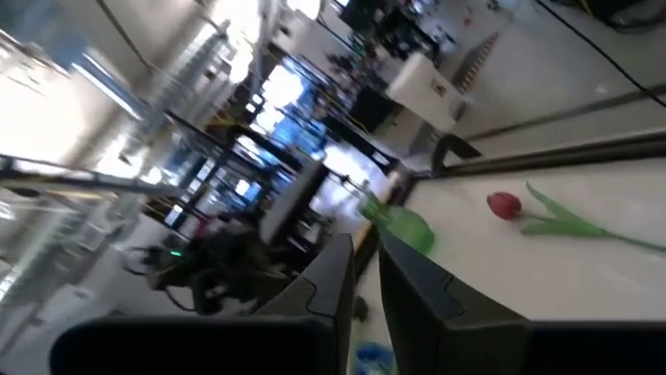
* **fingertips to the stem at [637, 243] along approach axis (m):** 0.161
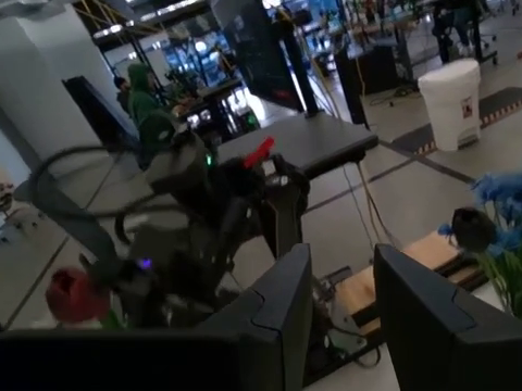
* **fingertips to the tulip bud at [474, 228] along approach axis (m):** 0.163
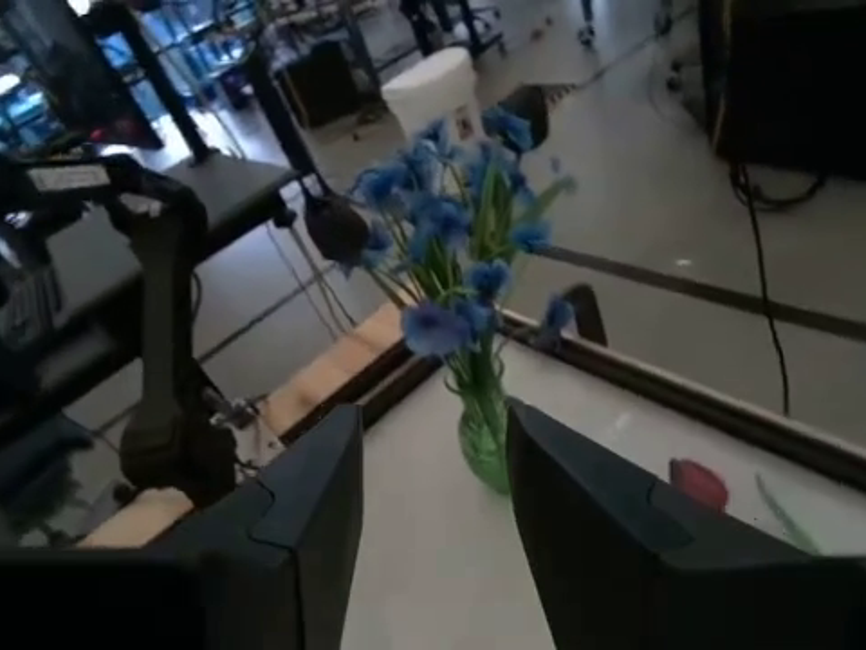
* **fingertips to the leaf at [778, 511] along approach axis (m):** 0.260
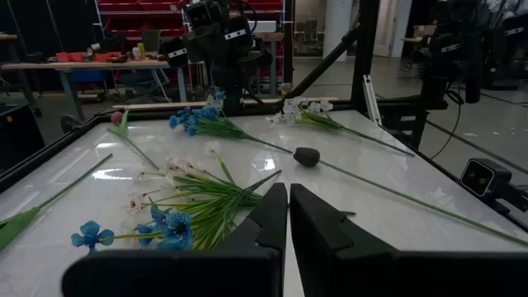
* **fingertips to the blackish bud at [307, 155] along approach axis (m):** 0.343
